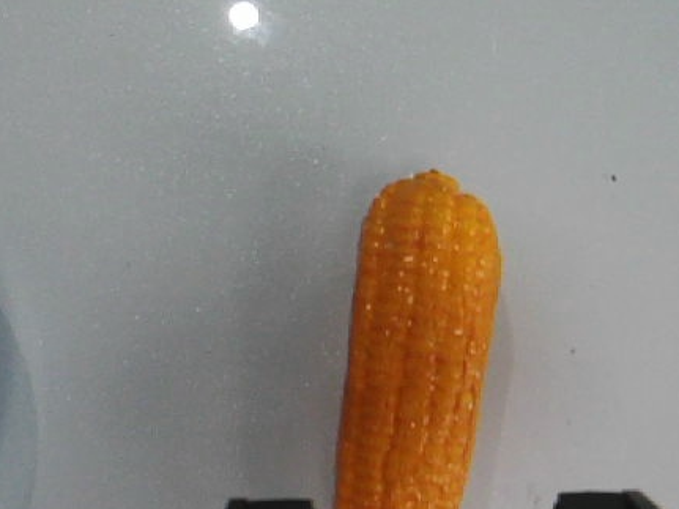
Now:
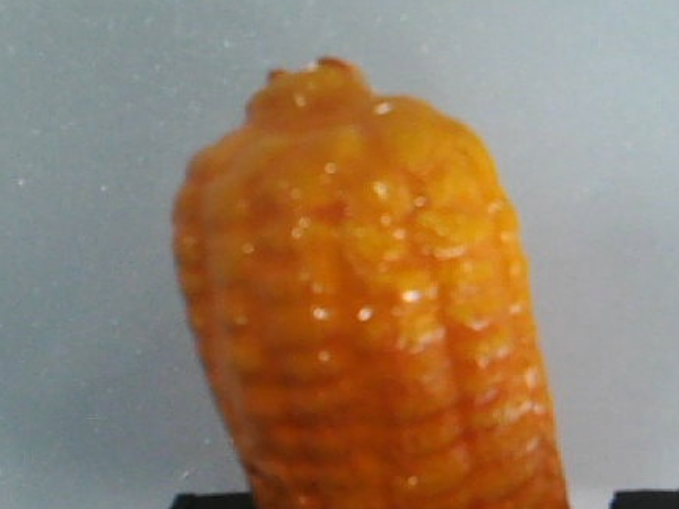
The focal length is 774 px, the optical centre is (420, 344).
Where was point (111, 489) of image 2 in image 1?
[257, 391]
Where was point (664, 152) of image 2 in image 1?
[526, 232]
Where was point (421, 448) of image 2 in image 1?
[416, 296]
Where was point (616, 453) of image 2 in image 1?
[514, 376]
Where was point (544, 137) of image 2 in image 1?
hidden
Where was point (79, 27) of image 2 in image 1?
[266, 178]
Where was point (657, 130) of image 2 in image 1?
[523, 222]
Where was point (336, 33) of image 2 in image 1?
[378, 181]
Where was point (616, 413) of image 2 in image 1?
[513, 355]
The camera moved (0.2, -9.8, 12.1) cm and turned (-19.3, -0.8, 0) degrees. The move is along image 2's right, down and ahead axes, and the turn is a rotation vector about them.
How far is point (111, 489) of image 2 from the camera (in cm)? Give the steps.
Match in image 1: (257, 391)
Lens distortion: small
Without the rotation = (257, 391) rotated by (19.3, 0.8, 0) degrees = (262, 125)
Shift in y = 125 - 489 = -364 px
Pixels from centre = 125 - 344 = -219 px
Depth = (focal length * move down - pixels from centre * move ahead) / shift = (774 * (-9.8) - (-219) * 12.1) / (-364) = (-7585.2 - (-2649.9)) / (-364) = -4935.3 / (-364) = 13.6 cm
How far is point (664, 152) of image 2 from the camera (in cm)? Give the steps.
Match in image 1: (526, 232)
Lens distortion: small
Without the rotation = (526, 232) rotated by (19.3, 0.8, 0) degrees = (550, -60)
Shift in y = -60 - 152 = -212 px
Pixels from centre = -60 - 344 = -404 px
Depth = (focal length * move down - pixels from centre * move ahead) / shift = (774 * (-9.8) - (-404) * 12.1) / (-212) = (-7585.2 - (-4888.4)) / (-212) = -2696.8 / (-212) = 12.7 cm
